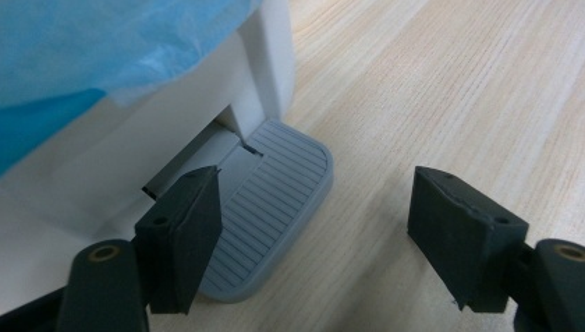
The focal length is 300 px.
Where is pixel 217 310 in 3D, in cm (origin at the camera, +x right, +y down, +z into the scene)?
(-2.6, 4.9, 10.3)

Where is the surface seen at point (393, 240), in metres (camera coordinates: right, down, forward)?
(0.036, 0.027, 0.109)

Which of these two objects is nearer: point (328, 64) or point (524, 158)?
point (524, 158)

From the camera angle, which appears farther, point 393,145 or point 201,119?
point 393,145

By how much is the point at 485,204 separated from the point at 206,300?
9.0 cm

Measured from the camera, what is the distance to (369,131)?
0.447 ft

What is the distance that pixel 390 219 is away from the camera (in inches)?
4.46

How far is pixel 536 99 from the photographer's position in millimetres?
135

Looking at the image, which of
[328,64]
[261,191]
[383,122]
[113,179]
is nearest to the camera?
[113,179]

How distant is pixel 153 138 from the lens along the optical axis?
88mm

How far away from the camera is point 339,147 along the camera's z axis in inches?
5.27

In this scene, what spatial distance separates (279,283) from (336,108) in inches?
3.31

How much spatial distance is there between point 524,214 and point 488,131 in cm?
3.8

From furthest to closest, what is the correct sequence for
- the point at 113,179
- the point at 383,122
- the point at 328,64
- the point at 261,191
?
the point at 328,64
the point at 383,122
the point at 261,191
the point at 113,179

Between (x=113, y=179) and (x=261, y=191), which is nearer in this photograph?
(x=113, y=179)

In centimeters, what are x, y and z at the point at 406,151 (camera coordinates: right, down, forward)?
(4.8, -0.6, 12.9)

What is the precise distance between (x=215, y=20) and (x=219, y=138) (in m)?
0.07

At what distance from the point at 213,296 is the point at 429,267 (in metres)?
0.07

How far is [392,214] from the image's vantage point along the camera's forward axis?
0.11 m

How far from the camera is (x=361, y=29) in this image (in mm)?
176

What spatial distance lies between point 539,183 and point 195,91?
12.8 cm

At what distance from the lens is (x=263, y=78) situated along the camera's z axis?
0.11 metres

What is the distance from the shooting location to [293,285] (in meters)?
0.10
